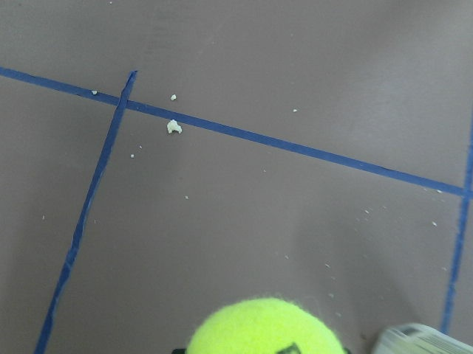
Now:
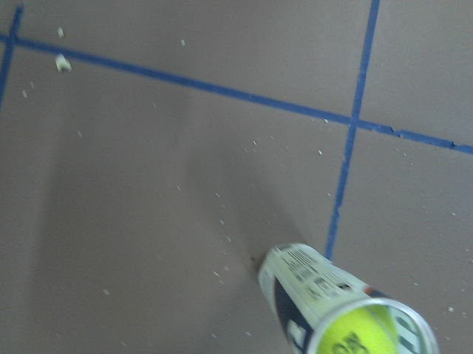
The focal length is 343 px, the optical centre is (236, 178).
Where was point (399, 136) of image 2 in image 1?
out of view
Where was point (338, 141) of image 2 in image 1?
[451, 212]
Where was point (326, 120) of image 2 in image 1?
[439, 191]
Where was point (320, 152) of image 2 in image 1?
[434, 223]
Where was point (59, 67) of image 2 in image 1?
[170, 129]
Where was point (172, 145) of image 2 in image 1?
[282, 212]
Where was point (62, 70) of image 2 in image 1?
[172, 132]
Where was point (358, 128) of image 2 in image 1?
[471, 200]
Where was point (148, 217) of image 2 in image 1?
[255, 289]
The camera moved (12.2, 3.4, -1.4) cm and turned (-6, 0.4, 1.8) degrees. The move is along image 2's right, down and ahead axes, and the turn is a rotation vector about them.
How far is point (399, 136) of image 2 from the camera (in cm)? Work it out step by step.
Same point in image 1: out of view, so can't triangulate
Depth ≈ 41.2 cm
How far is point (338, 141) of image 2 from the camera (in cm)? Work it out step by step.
Same point in image 1: (451, 212)
Lens distortion: small
Corrected for the turn = (451, 212) rotated by (6, -0.4, -1.8) degrees = (447, 169)
Parallax in x = 447 - 338 = 109 px
Pixels from centre = 447 - 236 = 211 px
Depth = (focal length × move right - pixels from centre × move ahead) / parallax = (343 × 12.2 - 211 × (-1.4)) / 109 = (4184.6 - (-295.4)) / 109 = 4480 / 109 = 41.1 cm
